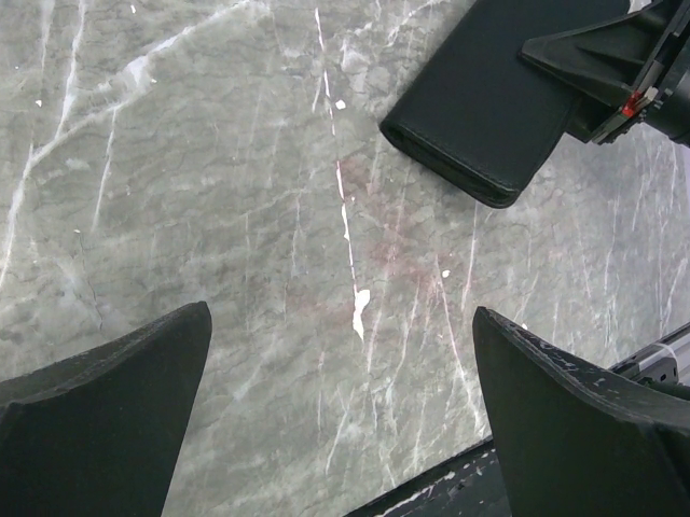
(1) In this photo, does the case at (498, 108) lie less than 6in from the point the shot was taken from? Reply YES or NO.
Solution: NO
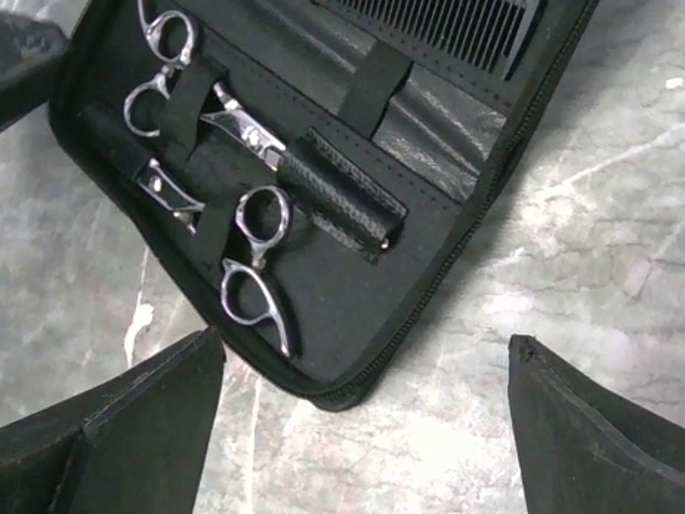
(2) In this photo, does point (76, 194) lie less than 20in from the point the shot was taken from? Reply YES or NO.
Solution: YES
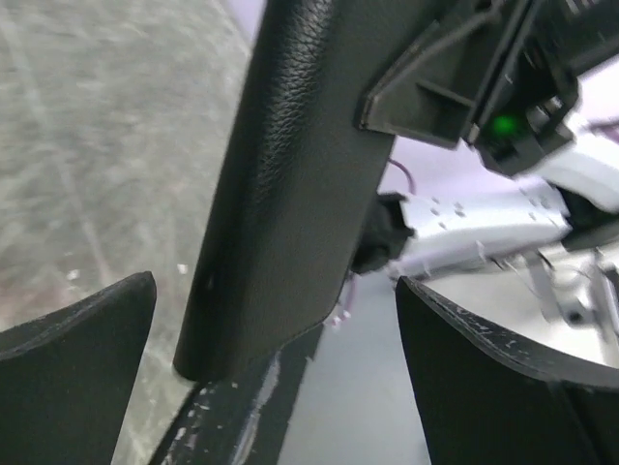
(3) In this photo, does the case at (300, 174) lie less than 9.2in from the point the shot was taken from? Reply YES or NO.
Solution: YES
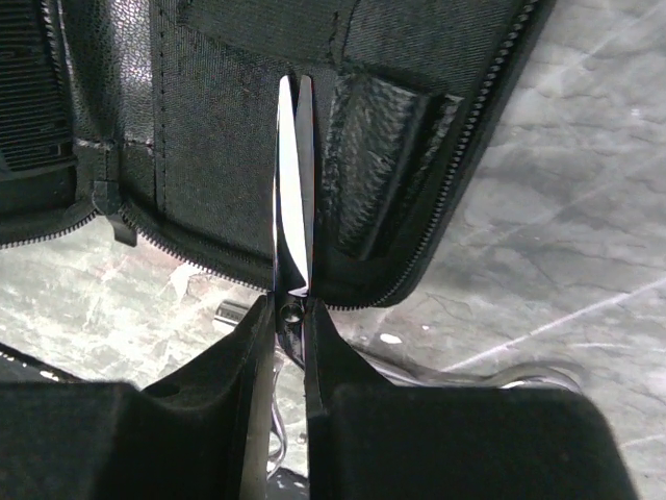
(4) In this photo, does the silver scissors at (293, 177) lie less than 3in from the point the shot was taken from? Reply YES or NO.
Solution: NO
